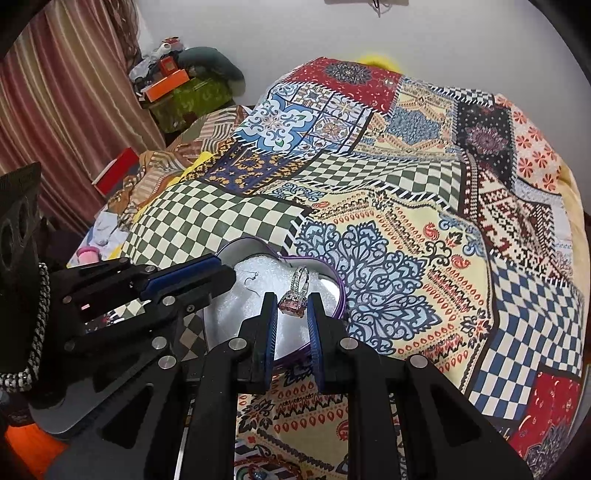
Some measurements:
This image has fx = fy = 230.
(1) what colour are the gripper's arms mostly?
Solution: Black
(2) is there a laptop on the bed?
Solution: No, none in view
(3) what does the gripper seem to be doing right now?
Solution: It seems to be picking up or placing a shiny piece of jewelry at an open container.
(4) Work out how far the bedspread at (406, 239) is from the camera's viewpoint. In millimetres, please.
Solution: That's 175 millimeters.
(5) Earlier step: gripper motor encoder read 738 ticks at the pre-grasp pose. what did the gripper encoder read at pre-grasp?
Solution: 738 ticks
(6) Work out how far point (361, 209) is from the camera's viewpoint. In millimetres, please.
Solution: Maybe 194 millimeters.
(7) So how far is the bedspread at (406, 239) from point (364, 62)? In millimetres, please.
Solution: Best guess: 1225 millimeters.
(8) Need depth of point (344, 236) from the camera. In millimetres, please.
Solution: That's 181 millimeters.
